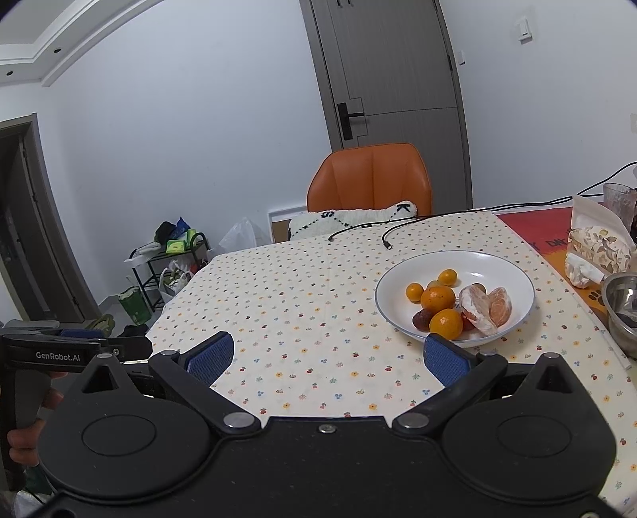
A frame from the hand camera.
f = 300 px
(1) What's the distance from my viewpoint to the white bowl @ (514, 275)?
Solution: 1.1 feet.
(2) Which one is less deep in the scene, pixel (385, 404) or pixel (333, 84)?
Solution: Pixel (385, 404).
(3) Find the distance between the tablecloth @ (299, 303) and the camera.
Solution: 1.5 feet.
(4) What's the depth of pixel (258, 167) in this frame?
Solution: 5.9 feet.
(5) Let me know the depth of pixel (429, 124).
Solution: 5.3 feet.
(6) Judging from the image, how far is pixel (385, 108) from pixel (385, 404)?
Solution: 5.7 feet.
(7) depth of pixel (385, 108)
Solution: 5.3 feet.
